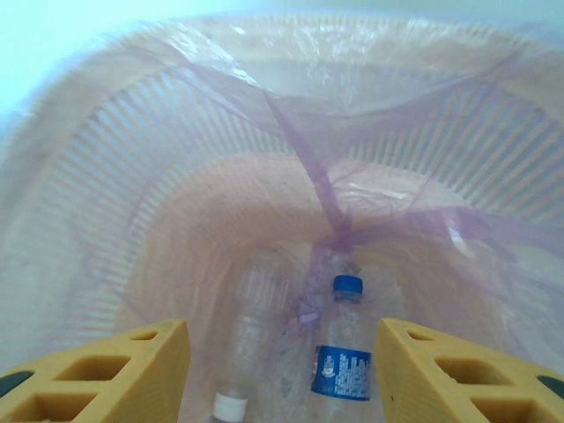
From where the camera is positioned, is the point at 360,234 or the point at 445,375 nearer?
the point at 445,375

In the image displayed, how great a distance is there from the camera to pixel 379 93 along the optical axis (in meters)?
0.160

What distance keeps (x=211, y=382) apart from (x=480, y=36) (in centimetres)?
38.1

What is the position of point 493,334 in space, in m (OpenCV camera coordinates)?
(0.125, 0.073, 0.201)

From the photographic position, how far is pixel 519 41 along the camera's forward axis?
12.7cm

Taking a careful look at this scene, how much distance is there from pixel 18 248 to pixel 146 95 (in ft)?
0.302

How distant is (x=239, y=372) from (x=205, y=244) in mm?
159

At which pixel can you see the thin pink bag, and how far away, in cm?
(326, 176), 25.6 cm

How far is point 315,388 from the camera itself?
315 mm

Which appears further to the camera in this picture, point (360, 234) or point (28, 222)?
point (360, 234)

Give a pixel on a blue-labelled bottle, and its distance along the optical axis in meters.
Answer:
(342,357), 0.316 meters

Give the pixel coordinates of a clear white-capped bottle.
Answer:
(238,361)

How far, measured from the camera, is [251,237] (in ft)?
1.281

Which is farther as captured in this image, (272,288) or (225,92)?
(272,288)

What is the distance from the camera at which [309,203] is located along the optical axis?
30.5 centimetres

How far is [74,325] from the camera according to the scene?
0.170 meters

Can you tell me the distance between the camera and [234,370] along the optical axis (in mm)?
374

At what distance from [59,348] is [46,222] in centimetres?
6.0

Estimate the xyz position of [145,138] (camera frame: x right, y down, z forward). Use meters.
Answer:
(-0.076, -0.040, 0.196)

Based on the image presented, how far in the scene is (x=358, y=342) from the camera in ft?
1.167
